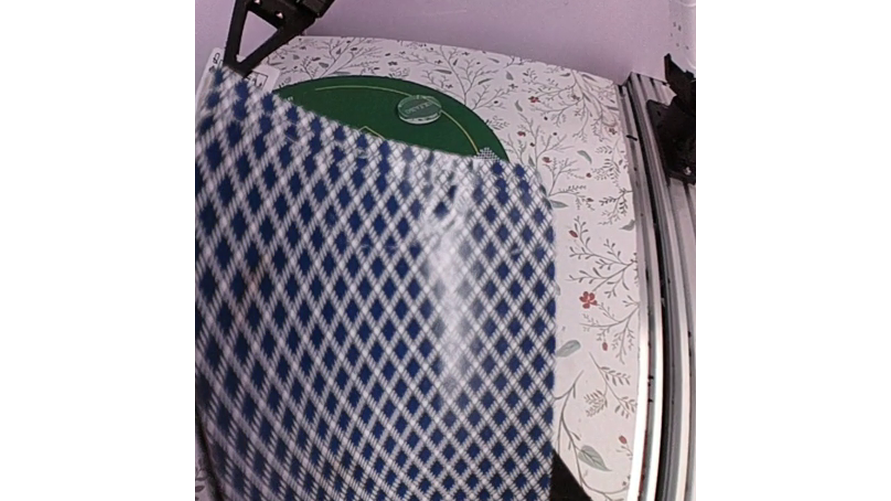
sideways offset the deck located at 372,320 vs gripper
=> Left: 0.4 inches
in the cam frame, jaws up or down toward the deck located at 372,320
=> Up
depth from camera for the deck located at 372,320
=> About 2.1 inches
